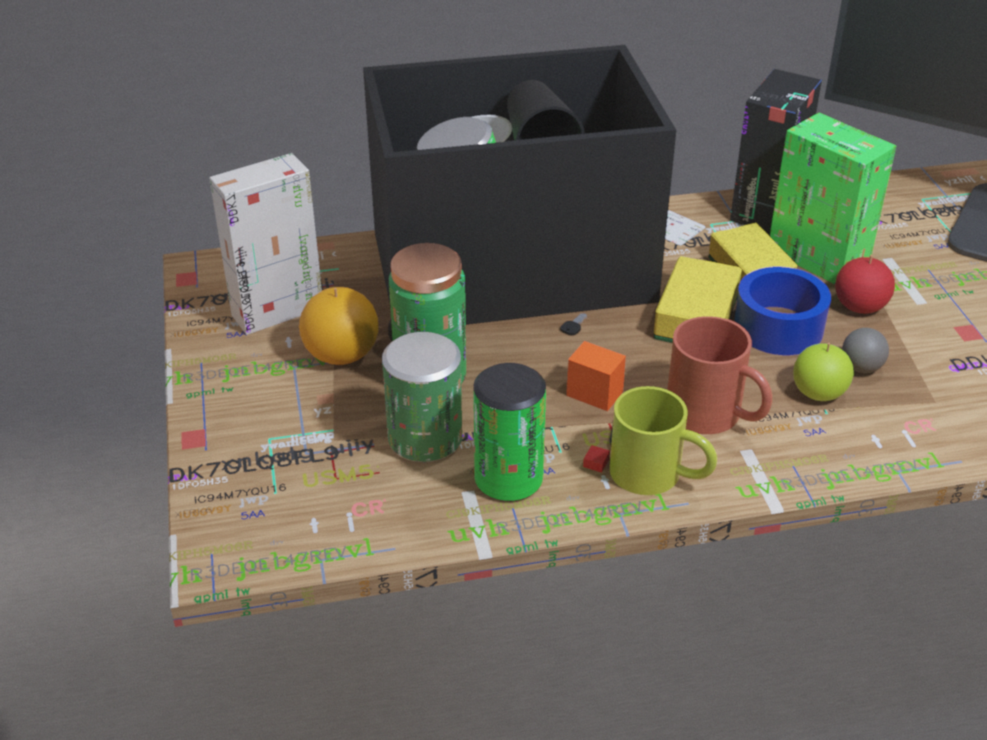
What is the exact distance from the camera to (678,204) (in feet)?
5.344

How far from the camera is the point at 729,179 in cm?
324.0

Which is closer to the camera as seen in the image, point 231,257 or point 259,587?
point 259,587

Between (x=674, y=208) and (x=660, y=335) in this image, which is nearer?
(x=660, y=335)

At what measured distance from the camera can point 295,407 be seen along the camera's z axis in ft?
4.370

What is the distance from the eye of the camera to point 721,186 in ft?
10.551

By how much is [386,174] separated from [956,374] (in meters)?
0.633

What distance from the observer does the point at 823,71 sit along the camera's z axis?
12.114 feet

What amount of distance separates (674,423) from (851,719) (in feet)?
3.245

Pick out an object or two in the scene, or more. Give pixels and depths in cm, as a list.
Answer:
- can (509, 431): 116.6 cm
- block (595, 376): 130.7 cm

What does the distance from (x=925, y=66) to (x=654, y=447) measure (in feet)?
2.104

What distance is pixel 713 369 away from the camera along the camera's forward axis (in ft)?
4.086

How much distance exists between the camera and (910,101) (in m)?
1.549

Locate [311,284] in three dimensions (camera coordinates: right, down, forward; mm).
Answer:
(-201, -95, 1433)

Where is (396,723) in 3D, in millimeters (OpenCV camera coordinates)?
(-151, 546, 2008)

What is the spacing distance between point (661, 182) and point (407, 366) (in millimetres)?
358

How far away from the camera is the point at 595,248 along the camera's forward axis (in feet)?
4.610

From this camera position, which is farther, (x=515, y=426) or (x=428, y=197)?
(x=428, y=197)
